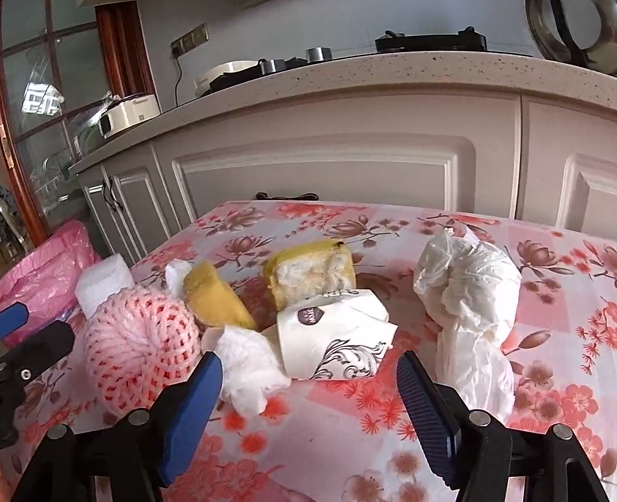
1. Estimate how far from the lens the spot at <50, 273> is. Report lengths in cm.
~29.7 cm
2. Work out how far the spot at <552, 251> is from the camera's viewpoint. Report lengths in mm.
~252 mm
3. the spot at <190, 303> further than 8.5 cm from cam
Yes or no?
yes
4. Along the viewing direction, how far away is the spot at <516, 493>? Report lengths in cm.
~8.9 cm
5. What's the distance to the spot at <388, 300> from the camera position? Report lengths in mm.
~242 mm
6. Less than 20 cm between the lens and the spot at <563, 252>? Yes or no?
no
